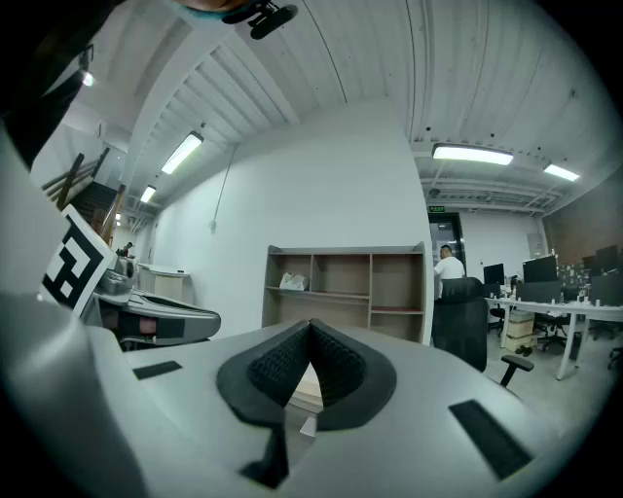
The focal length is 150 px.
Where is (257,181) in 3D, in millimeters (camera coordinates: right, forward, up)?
(-525, 1342, 680)

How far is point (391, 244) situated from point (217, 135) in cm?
251.6

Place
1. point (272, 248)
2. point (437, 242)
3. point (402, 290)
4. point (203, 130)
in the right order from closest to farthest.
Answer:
point (402, 290) → point (272, 248) → point (203, 130) → point (437, 242)

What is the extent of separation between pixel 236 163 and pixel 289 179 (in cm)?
104.2

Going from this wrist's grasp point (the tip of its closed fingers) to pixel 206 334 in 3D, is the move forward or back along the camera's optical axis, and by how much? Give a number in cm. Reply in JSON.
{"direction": "forward", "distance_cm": 2.1}

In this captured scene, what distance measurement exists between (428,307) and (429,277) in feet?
0.52

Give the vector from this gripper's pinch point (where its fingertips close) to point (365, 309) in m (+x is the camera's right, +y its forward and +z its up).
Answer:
(0.312, 0.644, -0.281)

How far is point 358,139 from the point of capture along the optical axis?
0.97 metres

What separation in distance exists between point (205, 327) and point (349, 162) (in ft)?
3.84

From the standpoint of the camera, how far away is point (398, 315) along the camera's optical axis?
67.1 cm

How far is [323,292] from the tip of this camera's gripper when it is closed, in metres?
0.70

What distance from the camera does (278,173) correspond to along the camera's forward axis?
4.062 ft

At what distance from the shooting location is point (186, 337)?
0.345 feet

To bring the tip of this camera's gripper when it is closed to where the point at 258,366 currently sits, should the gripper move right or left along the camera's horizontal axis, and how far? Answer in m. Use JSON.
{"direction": "left", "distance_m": 0.018}

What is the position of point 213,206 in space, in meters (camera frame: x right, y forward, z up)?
(-1.212, 1.618, 0.539)

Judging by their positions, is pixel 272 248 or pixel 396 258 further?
pixel 272 248

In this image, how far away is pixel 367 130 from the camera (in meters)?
0.96

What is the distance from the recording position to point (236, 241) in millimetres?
1300

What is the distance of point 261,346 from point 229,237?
151.4 cm

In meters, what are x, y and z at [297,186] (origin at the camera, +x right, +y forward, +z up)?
(-0.102, 1.114, 0.504)

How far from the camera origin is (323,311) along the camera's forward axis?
2.759 feet

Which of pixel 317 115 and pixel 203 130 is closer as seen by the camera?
pixel 317 115

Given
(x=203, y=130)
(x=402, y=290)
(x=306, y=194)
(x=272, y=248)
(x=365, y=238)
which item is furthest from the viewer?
(x=203, y=130)

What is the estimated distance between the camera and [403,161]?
80.7 centimetres

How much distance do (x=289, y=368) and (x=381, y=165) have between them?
113.2cm

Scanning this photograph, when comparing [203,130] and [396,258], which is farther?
[203,130]

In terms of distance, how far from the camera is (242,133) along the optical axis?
1.61m
